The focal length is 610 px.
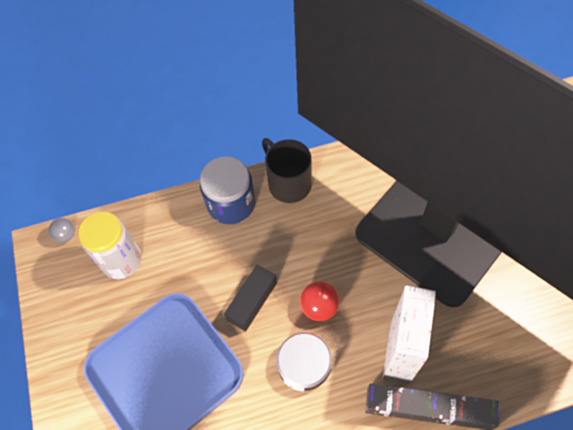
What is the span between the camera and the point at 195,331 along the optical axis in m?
0.99

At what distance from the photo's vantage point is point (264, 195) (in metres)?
1.10

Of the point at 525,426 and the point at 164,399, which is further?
the point at 525,426

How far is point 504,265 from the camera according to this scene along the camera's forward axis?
1024mm

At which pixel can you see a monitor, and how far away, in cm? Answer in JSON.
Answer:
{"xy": [489, 159], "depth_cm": 77.2}

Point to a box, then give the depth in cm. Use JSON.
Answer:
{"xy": [432, 407], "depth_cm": 88.5}

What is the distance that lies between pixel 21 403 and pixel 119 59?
1212mm

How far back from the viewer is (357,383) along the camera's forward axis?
948 mm

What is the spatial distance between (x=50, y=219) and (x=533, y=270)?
153.6cm

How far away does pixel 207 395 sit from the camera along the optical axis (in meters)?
0.95

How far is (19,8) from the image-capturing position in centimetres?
236.3

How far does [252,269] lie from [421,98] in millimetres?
422

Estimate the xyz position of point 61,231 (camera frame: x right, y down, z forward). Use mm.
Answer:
(-380, 28, 1043)

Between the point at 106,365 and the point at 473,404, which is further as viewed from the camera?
the point at 106,365

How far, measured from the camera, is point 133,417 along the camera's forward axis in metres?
0.94

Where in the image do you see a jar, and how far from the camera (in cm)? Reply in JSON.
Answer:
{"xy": [227, 190], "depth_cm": 100.1}

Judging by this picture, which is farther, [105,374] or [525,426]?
[525,426]

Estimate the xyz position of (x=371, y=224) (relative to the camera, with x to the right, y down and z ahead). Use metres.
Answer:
(0.147, 0.016, 1.057)

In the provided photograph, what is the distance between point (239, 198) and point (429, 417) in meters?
0.45

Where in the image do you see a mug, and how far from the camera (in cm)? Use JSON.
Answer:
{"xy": [287, 165], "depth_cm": 112.2}

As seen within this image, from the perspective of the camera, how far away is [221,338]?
969 millimetres
